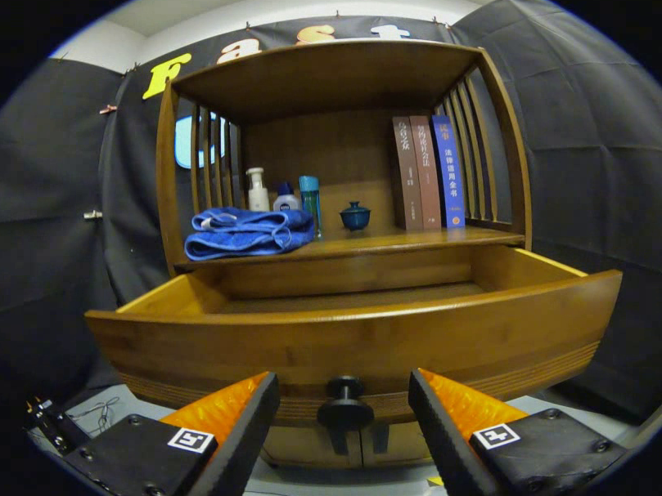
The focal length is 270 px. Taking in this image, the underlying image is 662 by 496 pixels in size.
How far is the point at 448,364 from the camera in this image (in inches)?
6.02

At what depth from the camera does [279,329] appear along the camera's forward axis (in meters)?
0.154

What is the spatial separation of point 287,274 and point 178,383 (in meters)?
0.279

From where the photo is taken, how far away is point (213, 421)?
81 millimetres

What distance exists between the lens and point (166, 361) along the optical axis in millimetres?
168

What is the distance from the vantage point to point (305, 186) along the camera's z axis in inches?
20.52

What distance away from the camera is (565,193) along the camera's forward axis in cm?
58.1

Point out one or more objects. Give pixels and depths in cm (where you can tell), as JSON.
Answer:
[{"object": "knob", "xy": [345, 403]}, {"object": "drawer", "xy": [354, 329], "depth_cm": 15.2}]

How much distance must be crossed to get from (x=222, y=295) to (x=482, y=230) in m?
0.453

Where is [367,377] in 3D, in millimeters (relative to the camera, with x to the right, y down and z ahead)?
(23, 98, 157)

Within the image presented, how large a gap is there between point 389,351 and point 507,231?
324mm

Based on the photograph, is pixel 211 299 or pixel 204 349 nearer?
pixel 204 349

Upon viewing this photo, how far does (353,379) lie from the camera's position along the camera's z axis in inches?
6.10

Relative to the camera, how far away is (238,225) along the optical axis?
37.4cm

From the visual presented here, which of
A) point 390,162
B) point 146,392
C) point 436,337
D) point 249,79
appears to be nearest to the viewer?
point 436,337

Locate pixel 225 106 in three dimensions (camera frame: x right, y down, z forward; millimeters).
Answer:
(-235, -361, 480)

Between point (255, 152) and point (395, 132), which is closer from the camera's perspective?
point (395, 132)

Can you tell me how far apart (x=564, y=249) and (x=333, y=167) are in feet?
2.517
